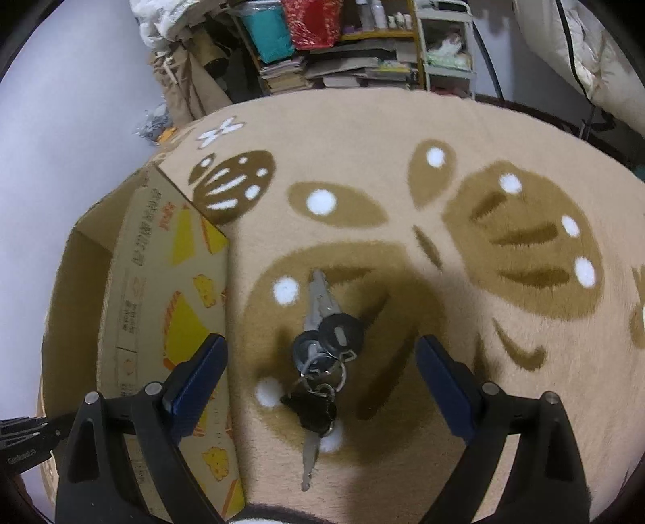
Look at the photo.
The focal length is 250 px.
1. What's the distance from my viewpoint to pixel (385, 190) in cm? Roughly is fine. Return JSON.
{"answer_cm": 20}
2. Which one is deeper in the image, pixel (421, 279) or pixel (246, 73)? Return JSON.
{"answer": "pixel (246, 73)"}
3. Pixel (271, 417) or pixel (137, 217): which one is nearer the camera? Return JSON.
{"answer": "pixel (137, 217)"}
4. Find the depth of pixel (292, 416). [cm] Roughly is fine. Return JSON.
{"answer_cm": 14}
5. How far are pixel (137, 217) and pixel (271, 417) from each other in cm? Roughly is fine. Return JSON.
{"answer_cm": 15}
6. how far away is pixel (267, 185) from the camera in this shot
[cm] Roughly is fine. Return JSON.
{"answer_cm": 24}
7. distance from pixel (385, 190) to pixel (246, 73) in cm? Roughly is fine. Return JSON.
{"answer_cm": 117}
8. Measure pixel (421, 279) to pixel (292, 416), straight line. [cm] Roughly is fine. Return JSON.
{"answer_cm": 13}
